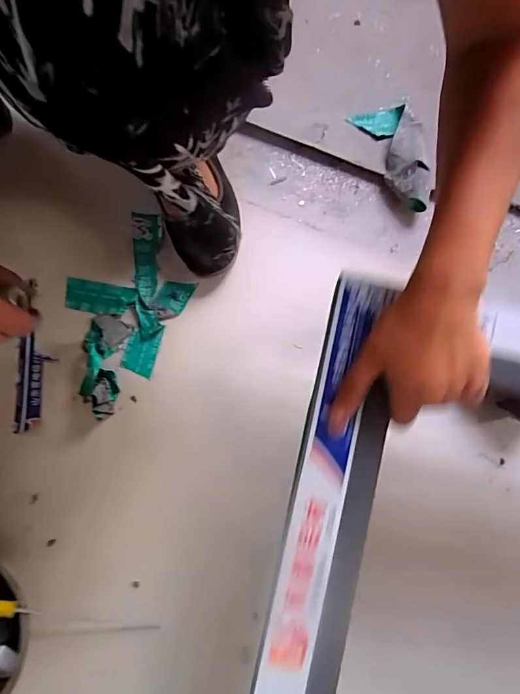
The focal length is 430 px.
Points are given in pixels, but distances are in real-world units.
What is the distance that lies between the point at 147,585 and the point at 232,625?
107 millimetres

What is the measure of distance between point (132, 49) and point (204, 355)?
0.408 m

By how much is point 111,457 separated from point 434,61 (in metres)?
0.697

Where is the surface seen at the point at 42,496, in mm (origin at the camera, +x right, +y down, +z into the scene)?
(-259, 178, 516)

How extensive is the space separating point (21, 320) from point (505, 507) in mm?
563

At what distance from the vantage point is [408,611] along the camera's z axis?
0.493 m

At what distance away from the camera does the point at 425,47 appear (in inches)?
24.31

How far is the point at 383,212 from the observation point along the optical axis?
1.958 feet

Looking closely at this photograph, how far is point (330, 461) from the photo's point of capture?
0.354m

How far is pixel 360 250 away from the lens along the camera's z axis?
590 millimetres

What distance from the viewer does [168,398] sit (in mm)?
539

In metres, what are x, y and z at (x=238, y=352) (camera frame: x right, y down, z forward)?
(-0.028, 0.007, 0.559)

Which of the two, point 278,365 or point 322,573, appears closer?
point 322,573

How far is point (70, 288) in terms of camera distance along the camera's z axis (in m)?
0.557

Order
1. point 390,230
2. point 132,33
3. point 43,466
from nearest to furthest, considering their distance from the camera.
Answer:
point 132,33, point 43,466, point 390,230

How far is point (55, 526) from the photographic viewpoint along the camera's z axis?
19.99 inches

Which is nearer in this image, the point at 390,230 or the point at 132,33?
the point at 132,33

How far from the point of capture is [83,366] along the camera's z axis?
21.61 inches

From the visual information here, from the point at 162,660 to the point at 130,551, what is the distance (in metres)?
0.120

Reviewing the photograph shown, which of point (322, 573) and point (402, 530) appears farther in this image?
point (402, 530)

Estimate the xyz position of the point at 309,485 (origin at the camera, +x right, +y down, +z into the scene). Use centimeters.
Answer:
(4.0, 11.3, 35.3)

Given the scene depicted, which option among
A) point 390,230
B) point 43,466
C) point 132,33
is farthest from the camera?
point 390,230

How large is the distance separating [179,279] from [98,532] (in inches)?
12.73
